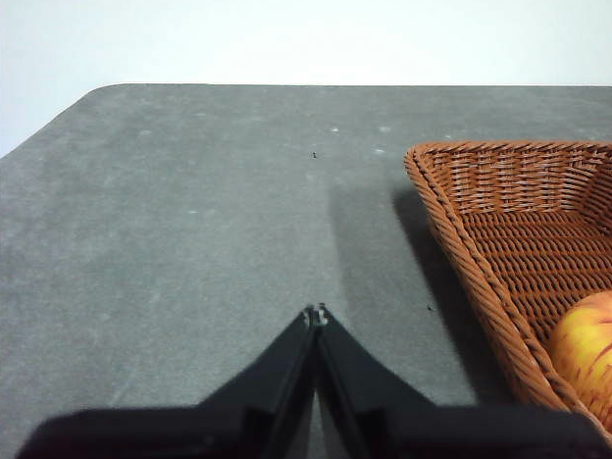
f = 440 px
> what is distance between the surface at column 194, row 147 and the surface at column 521, row 400
16.5 inches
> If I'm looking through this camera, how far away is the surface at column 194, row 147?
That's 20.3 inches.
> i need the depth for the surface at column 513, row 46
Roughly 27.8 inches.
> The surface at column 43, row 391 is less than 20 inches from camera, true? (yes/no)
Yes
